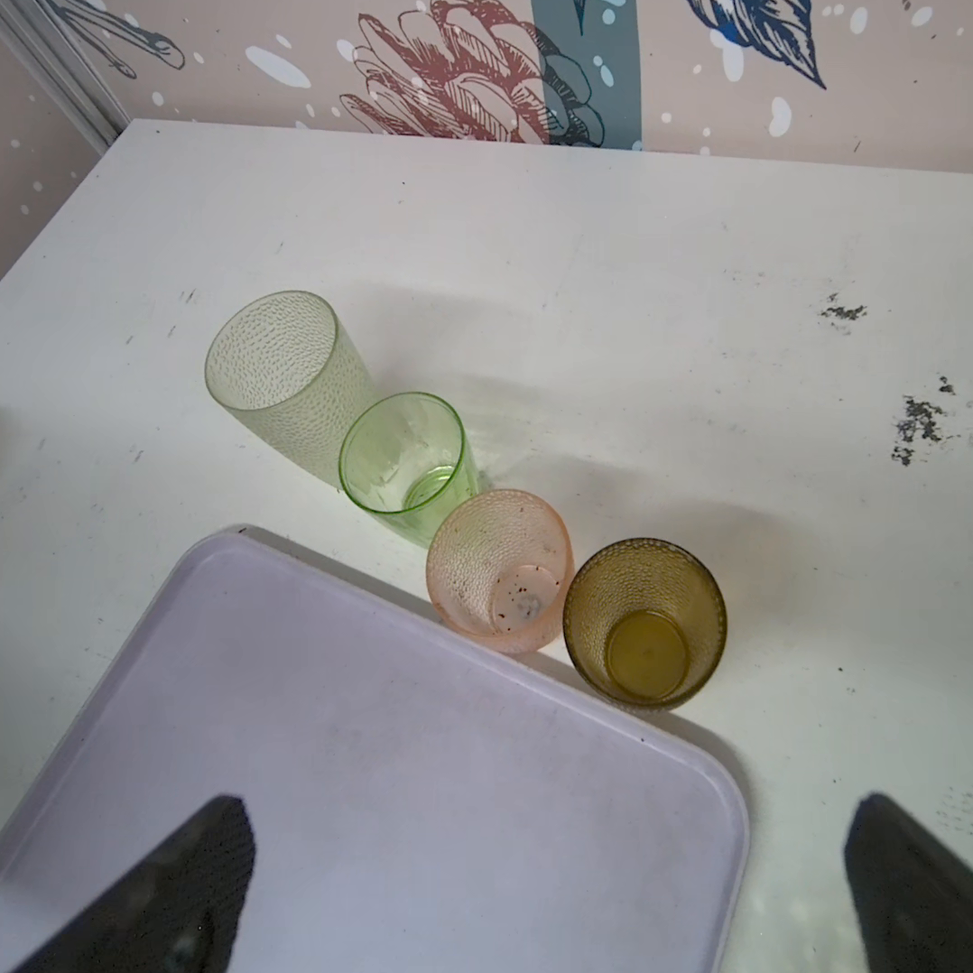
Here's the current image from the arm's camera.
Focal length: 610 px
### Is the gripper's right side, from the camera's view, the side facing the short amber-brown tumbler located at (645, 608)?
yes

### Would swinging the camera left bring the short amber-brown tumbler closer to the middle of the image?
no

